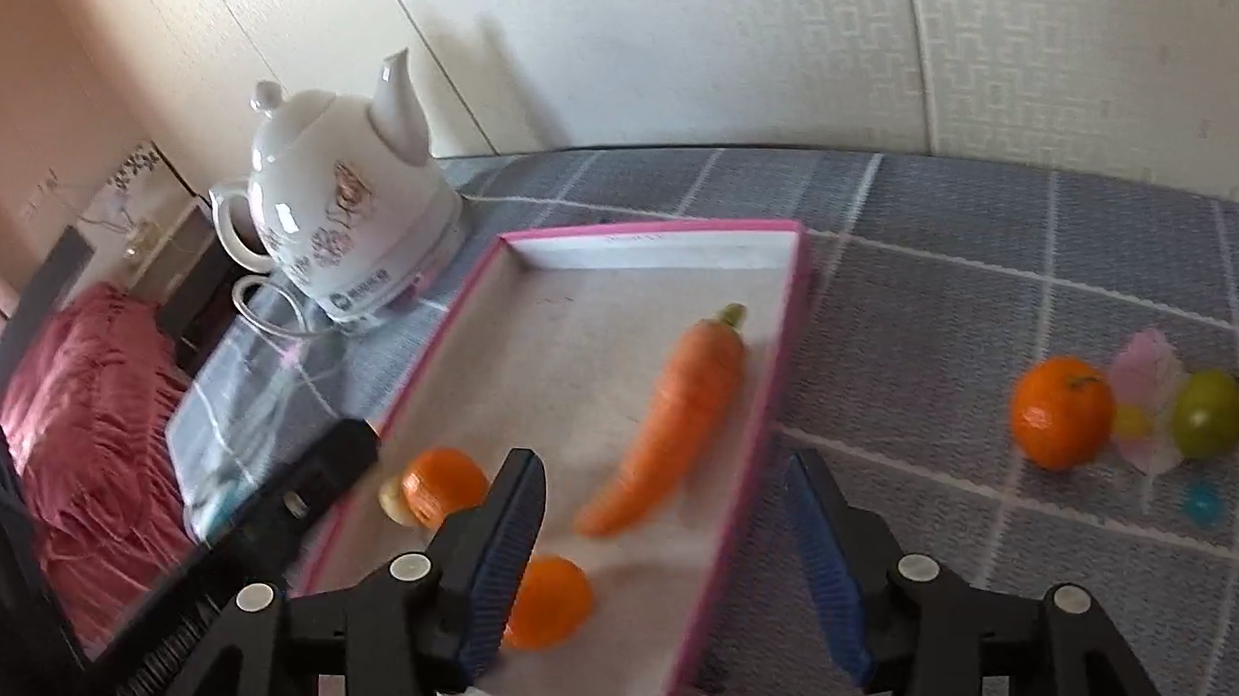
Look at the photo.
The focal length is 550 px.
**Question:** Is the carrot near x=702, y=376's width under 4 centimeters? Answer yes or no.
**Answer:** Yes.

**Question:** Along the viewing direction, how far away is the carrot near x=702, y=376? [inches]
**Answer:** 8.4 inches from the camera.

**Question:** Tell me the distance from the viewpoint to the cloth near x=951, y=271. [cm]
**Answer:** Estimated at 22.7 centimeters.

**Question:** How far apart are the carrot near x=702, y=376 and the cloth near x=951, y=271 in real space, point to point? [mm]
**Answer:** approx 125 millimeters

